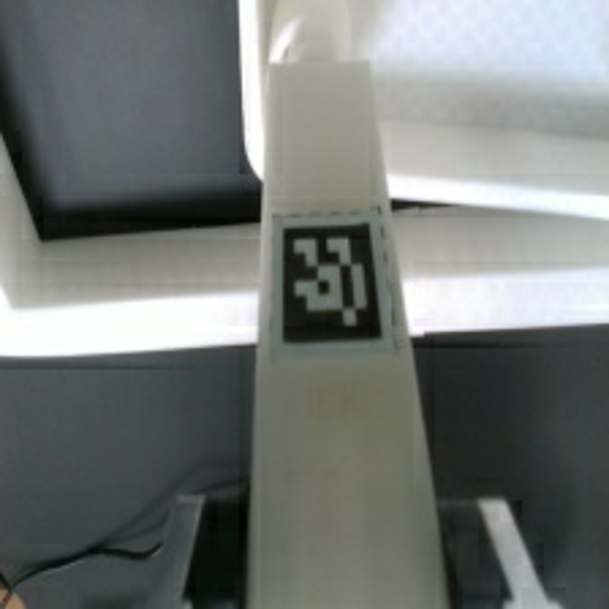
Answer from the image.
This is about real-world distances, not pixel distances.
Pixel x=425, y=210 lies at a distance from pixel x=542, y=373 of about 0.109 meters.
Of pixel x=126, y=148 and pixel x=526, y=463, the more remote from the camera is pixel x=526, y=463.
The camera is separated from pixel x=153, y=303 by 0.209 meters.
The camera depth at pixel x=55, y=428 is 0.304 meters.
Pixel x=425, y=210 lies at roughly 0.216 meters from the camera.
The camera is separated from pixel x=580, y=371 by 0.261 meters.
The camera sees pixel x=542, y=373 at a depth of 0.263 meters.
